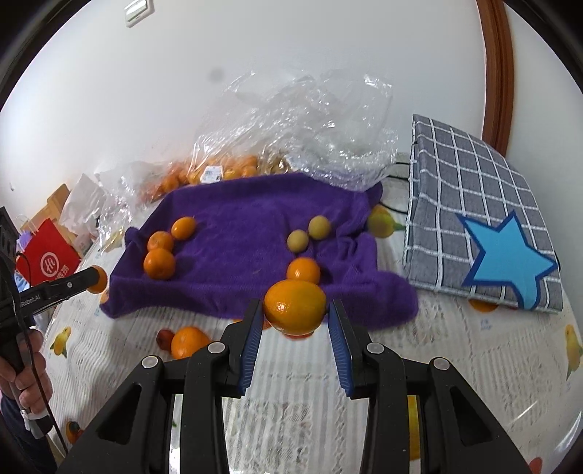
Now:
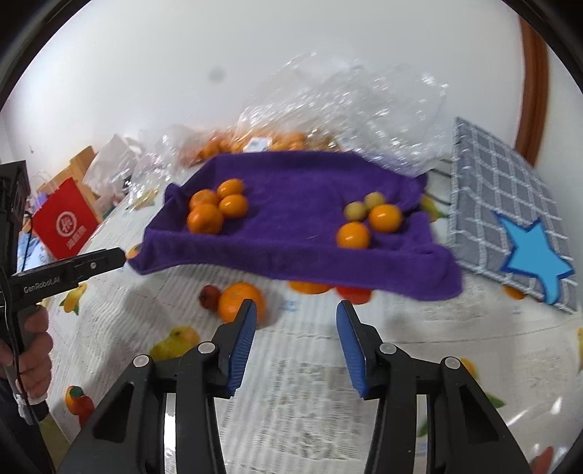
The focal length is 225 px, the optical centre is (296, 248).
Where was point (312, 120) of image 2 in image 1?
[263, 141]
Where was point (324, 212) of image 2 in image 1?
[270, 242]
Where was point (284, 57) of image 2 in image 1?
[231, 79]
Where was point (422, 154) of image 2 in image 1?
[374, 162]
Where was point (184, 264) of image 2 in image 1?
[146, 308]
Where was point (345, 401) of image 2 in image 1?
[289, 434]
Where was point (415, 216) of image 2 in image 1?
[361, 238]
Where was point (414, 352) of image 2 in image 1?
hidden
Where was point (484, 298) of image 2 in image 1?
[443, 318]
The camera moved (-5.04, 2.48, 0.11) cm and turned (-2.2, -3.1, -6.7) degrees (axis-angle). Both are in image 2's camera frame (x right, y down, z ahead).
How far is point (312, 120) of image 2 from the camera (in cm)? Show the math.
Match in image 1: (263, 141)
Lens distortion: too large to triangulate
Estimated depth ~ 39.6 cm
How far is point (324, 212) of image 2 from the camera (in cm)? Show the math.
Match in image 1: (270, 242)
Lens distortion: small
Corrected for the turn = (270, 242) rotated by (2.2, 3.1, 6.7) degrees = (284, 231)
Shift in x = 284 - 324 = -40 px
Pixels from centre = 284 - 296 = -12 px
Depth = (focal length * move right - pixels from centre * move ahead) / shift = (225 * (-5.04) - (-12) * 0.11) / (-40) = (-1134 - (-1.32)) / (-40) = -1132.68 / (-40) = 28.3 cm
